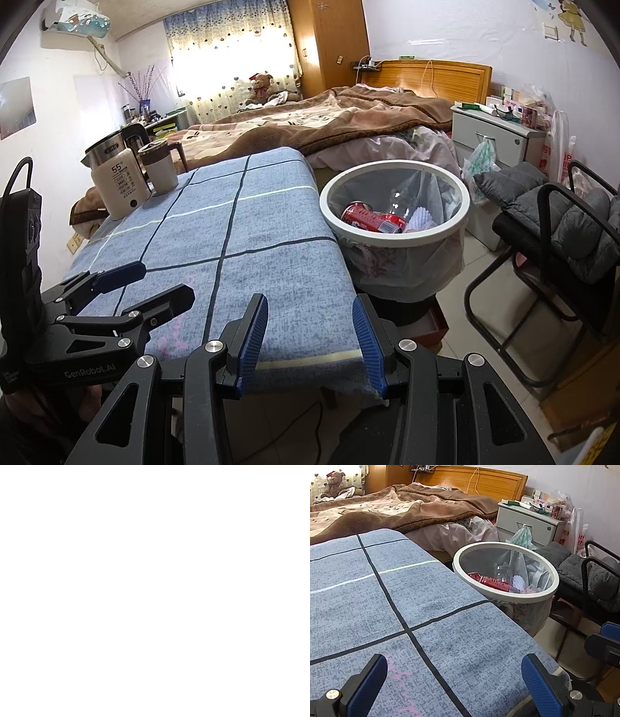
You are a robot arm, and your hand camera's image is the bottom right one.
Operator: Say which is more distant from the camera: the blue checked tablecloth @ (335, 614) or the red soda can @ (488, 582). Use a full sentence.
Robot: Of the blue checked tablecloth @ (335, 614) and the red soda can @ (488, 582), the more distant from the viewpoint is the red soda can.
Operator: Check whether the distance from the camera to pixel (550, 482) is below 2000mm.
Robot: yes
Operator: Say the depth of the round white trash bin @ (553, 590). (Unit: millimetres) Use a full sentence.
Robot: The round white trash bin @ (553, 590) is at a depth of 339mm.
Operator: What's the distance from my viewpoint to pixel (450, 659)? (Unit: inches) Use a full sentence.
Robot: Pixel (450, 659) is at a depth of 7.7in.
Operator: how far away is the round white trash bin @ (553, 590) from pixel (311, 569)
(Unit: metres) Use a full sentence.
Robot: The round white trash bin @ (553, 590) lies at a distance from pixel (311, 569) of about 0.510m.
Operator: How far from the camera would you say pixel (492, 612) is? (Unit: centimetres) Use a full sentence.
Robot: Relative to the camera, pixel (492, 612) sits at a depth of 27.7cm.
